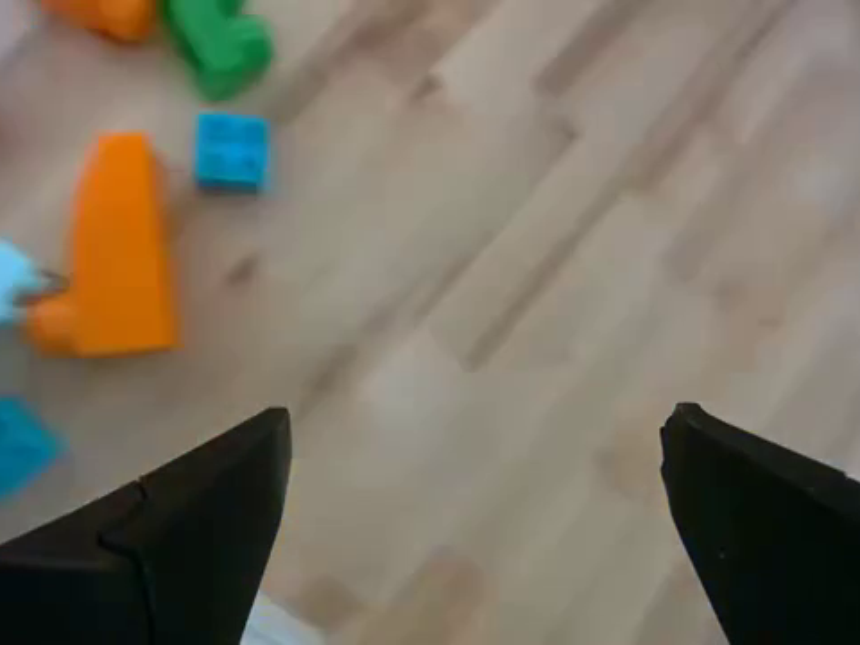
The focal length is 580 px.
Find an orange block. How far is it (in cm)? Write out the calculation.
Location: (110, 319)
Opposite edges: (85, 171), (105, 354)
Size in the image = √((105 - 85)² + (354 - 171)²) = 184 px
Actual size ≈ 7.8 cm
Depth = focal length × actual size / size in the image = 580 × 7.8 / 184 = 24.6 cm
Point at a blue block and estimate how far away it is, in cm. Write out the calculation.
Location: (232, 137)
Opposite edges: (232, 115), (232, 189)
Size in the image = 189 - 115 = 74 px
Actual size ≈ 3.5 cm
Depth = focal length × actual size / size in the image = 580 × 3.5 / 74 = 27.4 cm
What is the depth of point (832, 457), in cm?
39.3
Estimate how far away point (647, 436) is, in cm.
35.2
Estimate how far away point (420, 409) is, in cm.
31.3
